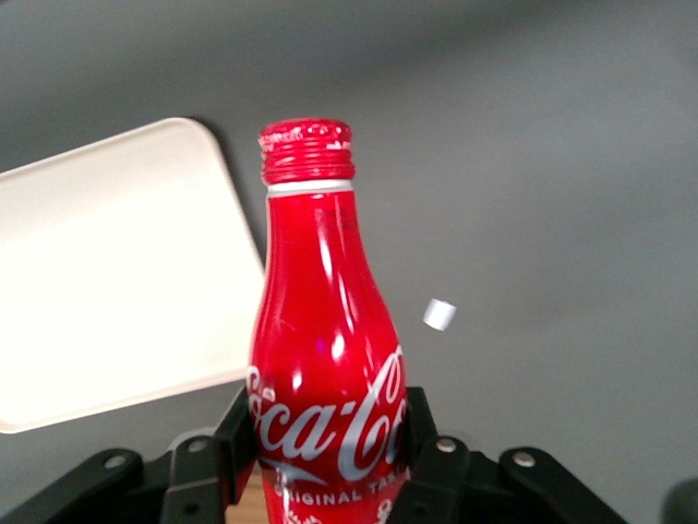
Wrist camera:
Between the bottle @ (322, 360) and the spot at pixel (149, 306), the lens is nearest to the bottle @ (322, 360).
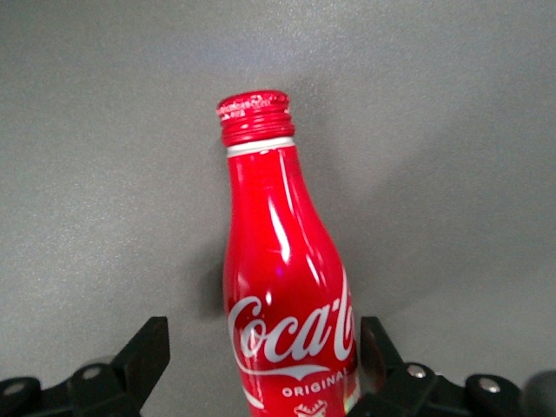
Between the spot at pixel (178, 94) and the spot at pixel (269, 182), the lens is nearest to the spot at pixel (269, 182).
